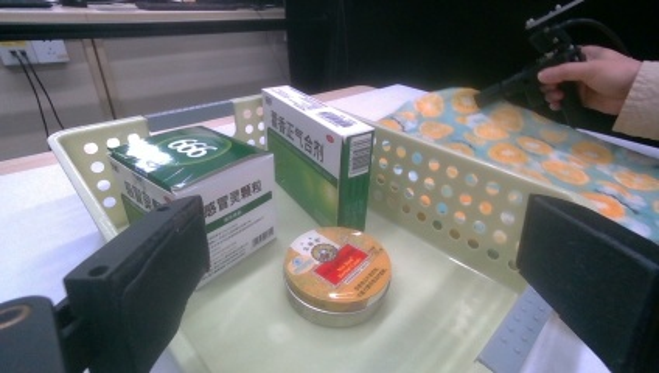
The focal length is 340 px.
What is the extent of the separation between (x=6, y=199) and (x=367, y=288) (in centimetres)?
33.7

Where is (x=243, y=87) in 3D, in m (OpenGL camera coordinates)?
(-0.461, 0.527, -1.794)

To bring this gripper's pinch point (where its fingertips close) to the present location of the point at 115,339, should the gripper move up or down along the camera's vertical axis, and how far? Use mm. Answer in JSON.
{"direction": "down", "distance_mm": 19}

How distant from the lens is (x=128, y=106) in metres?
1.42

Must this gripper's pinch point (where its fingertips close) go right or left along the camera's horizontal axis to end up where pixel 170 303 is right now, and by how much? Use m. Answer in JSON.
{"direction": "left", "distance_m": 0.044}

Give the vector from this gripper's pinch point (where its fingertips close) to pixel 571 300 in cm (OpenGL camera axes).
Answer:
(4.5, -1.8, 3.8)

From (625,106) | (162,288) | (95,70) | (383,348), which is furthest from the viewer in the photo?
(95,70)

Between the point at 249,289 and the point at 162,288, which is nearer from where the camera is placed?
the point at 162,288

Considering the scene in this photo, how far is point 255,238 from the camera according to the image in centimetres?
25.5

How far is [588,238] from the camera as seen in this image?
0.07 metres

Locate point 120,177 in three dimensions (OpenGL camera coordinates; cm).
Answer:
(-14.5, 0.6, -23.3)

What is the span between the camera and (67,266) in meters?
0.24

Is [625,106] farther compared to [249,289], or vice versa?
[625,106]

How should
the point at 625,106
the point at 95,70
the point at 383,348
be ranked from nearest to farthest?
1. the point at 383,348
2. the point at 625,106
3. the point at 95,70

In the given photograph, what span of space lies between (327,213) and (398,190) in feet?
0.21

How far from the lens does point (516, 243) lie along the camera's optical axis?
227 millimetres

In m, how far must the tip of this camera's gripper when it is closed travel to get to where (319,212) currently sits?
0.17

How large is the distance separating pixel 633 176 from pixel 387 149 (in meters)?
0.33

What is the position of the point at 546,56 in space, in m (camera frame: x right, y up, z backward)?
(0.283, 0.170, -0.438)

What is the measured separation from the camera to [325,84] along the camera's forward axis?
1.61m

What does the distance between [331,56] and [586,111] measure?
1.21m

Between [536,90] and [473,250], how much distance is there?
33.3 centimetres

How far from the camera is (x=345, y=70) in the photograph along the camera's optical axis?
1441mm

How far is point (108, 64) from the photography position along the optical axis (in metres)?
1.31

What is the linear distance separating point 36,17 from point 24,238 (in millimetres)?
992

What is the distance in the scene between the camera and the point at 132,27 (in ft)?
3.43
